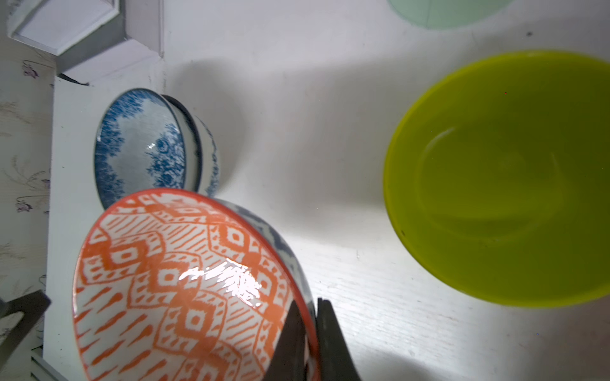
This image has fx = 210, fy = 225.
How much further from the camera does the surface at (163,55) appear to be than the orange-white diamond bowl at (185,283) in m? 0.136 m
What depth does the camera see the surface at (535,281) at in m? 0.104 m
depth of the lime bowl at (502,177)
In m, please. 0.133 m
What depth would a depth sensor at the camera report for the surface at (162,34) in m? 0.269 m
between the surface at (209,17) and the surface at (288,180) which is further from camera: the surface at (209,17)
